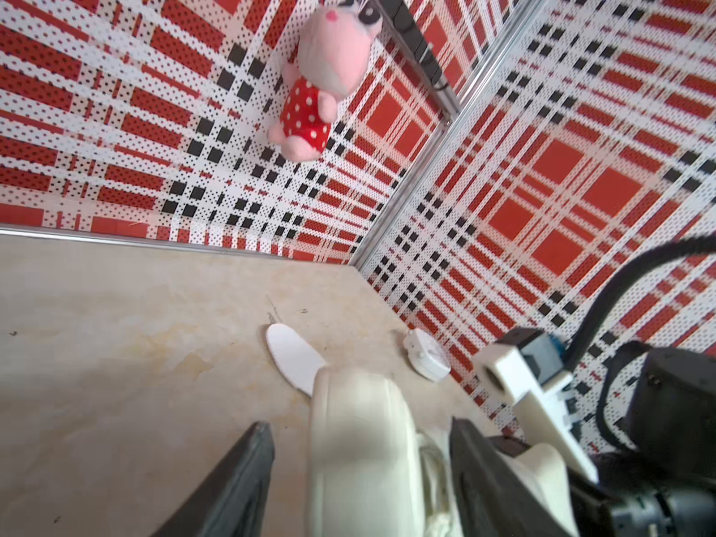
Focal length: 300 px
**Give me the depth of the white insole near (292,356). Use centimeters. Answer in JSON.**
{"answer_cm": 42.3}

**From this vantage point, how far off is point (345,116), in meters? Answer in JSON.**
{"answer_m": 0.563}

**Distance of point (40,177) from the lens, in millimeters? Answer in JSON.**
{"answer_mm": 355}

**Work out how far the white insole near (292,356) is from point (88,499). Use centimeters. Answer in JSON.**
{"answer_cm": 23.6}

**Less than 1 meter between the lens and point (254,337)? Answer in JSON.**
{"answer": true}

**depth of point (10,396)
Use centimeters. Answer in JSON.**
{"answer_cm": 22.4}

